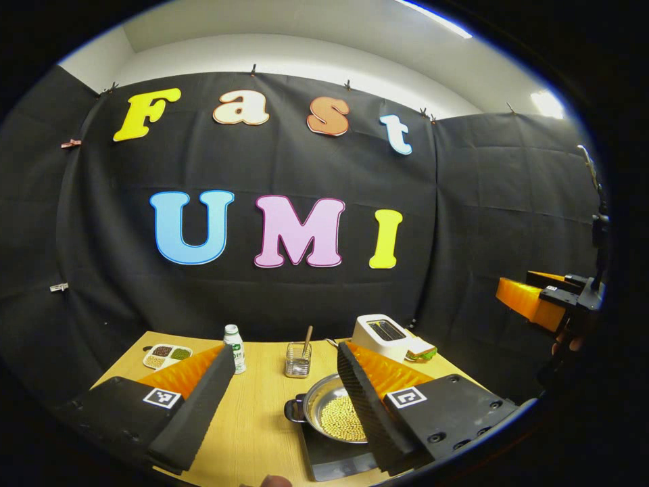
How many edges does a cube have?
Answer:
A cube has twelve edges.
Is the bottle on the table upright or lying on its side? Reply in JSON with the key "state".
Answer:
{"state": "upright"}
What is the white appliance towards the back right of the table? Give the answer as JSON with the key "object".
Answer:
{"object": "toaster"}
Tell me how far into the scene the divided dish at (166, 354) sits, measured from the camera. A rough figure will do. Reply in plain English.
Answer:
It's 50 cm away.
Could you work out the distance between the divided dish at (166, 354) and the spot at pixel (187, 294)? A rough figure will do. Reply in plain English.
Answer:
approx 29 cm
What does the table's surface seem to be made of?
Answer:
It seems to be made of light-coloured wood or a wood-look laminate.
